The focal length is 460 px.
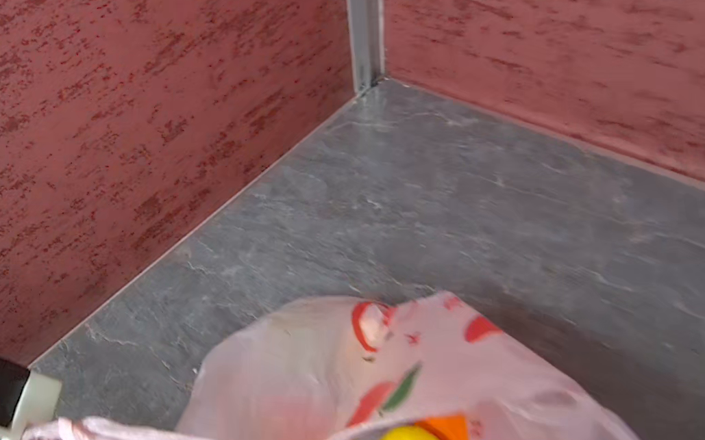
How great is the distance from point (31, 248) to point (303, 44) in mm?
451

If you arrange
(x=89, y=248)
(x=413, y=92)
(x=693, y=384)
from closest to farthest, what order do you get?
(x=693, y=384) < (x=89, y=248) < (x=413, y=92)

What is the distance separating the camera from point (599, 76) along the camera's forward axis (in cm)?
60.1

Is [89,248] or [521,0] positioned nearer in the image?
[89,248]

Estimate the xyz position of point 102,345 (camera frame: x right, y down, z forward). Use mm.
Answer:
(-293, 139, 486)

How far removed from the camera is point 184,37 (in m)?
0.525

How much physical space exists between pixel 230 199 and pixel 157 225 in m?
0.129

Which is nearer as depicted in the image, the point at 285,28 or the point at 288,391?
the point at 288,391

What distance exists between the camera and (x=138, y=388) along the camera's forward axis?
0.451m

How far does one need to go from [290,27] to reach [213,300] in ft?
1.204

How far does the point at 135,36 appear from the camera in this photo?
0.478m

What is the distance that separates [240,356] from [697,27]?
0.494 meters

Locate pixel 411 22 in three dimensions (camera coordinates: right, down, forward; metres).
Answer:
(0.071, -0.260, 0.716)

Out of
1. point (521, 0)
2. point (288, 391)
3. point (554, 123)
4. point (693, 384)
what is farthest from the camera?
point (554, 123)

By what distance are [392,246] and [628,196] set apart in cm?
23.8

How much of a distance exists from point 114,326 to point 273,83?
383 millimetres

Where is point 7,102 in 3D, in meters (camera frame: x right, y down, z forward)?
(-0.339, -0.111, 0.395)

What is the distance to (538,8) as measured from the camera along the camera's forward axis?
59.5cm

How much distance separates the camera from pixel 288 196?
24.48 inches

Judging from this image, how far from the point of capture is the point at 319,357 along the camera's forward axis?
38.8 centimetres

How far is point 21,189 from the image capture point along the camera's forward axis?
17.15 inches

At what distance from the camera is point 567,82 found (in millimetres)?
628
